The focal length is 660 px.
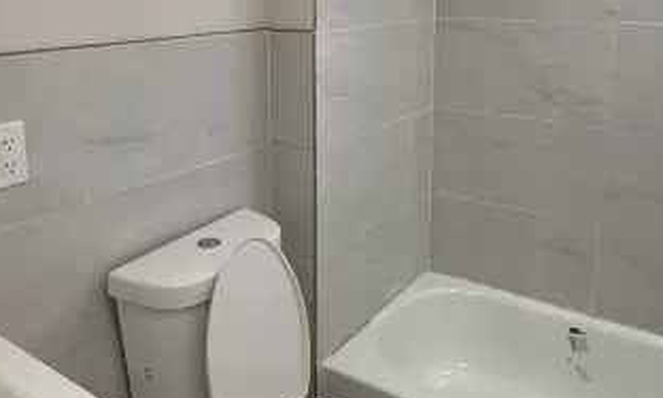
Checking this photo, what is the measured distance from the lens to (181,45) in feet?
4.96

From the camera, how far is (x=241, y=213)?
175cm

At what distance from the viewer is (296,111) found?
1768 millimetres

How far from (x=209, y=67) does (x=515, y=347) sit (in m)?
1.45

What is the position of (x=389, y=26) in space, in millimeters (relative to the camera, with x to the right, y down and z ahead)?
(173, -526, 1972)

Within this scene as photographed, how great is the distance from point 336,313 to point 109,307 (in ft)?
2.43

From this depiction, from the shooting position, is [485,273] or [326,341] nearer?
[326,341]

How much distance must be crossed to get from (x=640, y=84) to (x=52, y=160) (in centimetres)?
160

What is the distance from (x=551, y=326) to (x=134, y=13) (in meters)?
1.65

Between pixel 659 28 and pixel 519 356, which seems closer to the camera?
pixel 659 28

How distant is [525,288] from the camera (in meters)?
2.34

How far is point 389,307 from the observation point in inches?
90.7

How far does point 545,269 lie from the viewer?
2277 mm

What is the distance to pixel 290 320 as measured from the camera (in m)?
1.73

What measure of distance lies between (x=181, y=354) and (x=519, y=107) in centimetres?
130

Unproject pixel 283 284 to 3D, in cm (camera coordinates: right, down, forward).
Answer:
(-13, 21, 171)

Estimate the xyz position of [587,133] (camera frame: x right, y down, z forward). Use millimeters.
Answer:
(776, -211, 2062)

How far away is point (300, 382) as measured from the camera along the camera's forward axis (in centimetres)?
179

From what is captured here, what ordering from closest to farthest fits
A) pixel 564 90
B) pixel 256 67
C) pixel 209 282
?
pixel 209 282 < pixel 256 67 < pixel 564 90

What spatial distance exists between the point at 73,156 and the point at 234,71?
1.63ft

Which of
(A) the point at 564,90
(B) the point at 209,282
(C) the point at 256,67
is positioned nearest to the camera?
(B) the point at 209,282

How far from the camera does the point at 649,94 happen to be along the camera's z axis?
1.94 m

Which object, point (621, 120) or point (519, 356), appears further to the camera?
point (519, 356)
